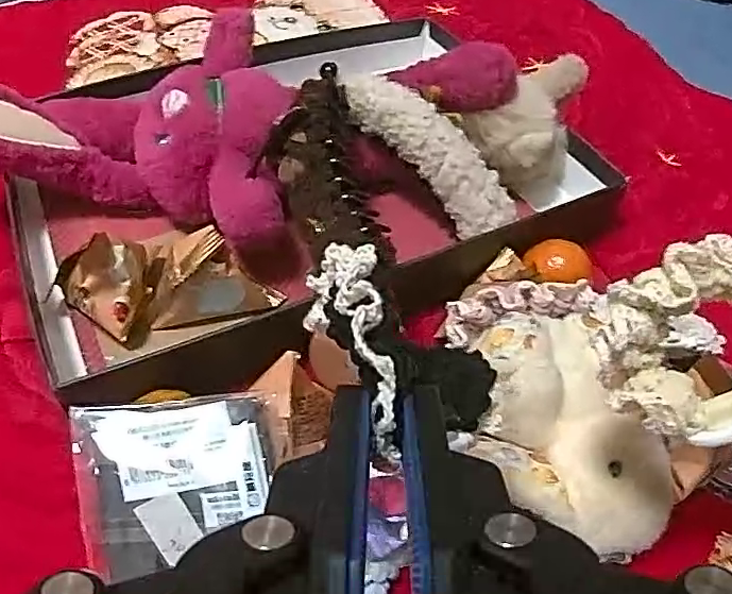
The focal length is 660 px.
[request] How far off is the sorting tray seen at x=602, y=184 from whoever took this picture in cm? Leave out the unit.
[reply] 36.4
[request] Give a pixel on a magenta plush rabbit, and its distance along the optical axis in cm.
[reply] x=187, y=139, 30.6 centimeters
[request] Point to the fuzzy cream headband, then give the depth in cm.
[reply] x=432, y=153, 31.9 centimeters
